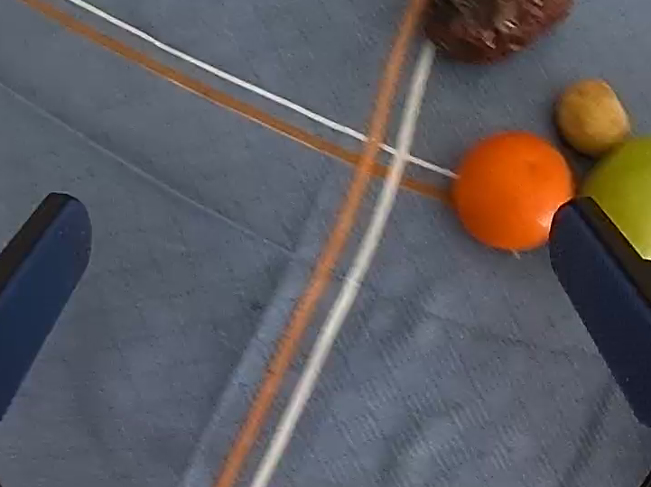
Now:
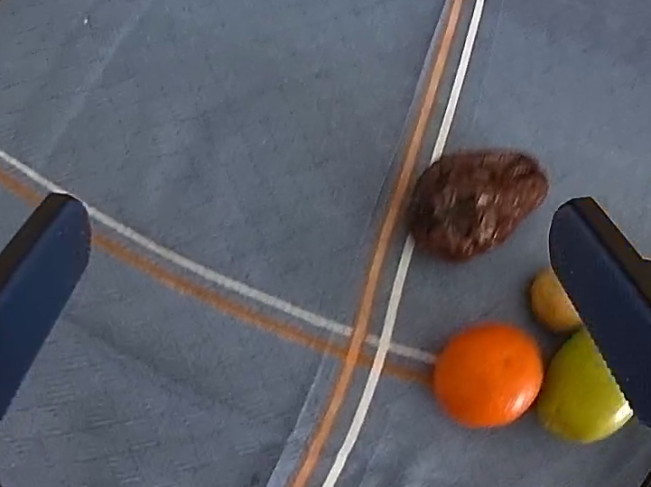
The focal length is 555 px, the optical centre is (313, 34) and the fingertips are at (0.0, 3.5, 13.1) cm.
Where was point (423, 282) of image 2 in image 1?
[442, 88]
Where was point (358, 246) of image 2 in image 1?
[374, 48]
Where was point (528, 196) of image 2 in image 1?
[551, 0]
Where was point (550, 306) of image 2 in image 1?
[581, 120]
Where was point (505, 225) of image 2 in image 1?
[527, 22]
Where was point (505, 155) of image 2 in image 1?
out of view
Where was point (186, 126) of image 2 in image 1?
out of view
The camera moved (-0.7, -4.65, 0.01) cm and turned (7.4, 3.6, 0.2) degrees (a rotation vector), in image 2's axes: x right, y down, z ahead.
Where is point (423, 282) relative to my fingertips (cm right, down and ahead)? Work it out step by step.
In image 1: (442, 88)
Lens distortion: too large to triangulate
Depth ≈ 18.2 cm
Right of the camera ≈ 3.9 cm
Down from the camera ≈ 8.9 cm
From the fingertips = (right, down, depth) − fingertips = (3.9, 8.9, 18.2) − (0.0, 3.5, 13.1) = (3.9, 5.4, 5.1) cm
Between the fingers? no
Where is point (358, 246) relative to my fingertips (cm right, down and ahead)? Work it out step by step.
In image 1: (374, 48)
Lens distortion: too large to triangulate
Depth ≈ 18.7 cm
Right of the camera ≈ 1.6 cm
Down from the camera ≈ 7.6 cm
From the fingertips = (right, down, depth) − fingertips = (1.6, 7.6, 18.7) − (0.0, 3.5, 13.1) = (1.6, 4.1, 5.6) cm
Between the fingers? no
